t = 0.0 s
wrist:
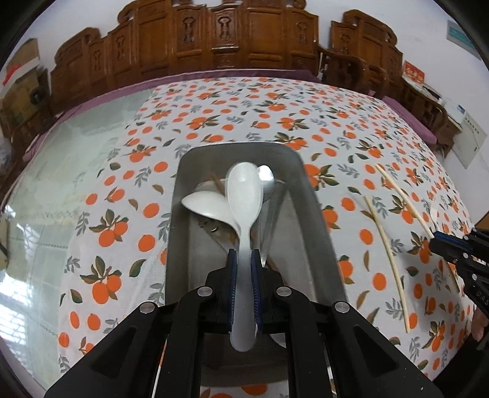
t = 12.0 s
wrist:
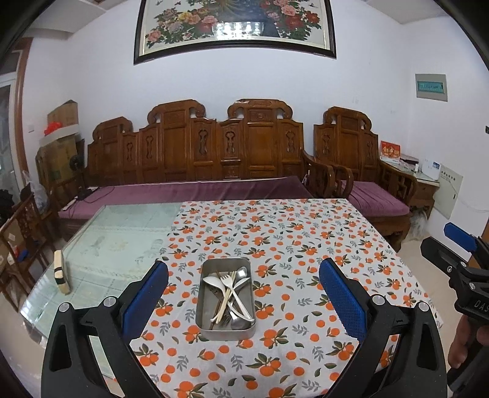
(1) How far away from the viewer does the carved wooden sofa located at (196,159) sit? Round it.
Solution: The camera is 147 cm from the carved wooden sofa located at (196,159).
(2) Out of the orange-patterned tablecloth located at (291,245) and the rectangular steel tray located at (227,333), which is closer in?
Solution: The rectangular steel tray, by the look of it.
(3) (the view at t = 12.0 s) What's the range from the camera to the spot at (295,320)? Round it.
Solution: 37 cm, roughly.
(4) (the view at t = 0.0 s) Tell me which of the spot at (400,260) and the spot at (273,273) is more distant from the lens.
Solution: It would be the spot at (400,260).
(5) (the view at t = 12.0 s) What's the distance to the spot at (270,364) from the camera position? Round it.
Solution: Its depth is about 27 cm.
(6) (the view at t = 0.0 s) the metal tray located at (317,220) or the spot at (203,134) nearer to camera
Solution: Pretty sure it's the metal tray located at (317,220).
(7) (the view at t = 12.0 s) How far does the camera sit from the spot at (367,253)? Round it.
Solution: Its depth is about 54 cm.
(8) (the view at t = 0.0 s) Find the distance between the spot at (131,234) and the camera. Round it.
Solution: It's 19 cm away.
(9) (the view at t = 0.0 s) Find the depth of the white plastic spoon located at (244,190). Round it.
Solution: The depth is 16 cm.
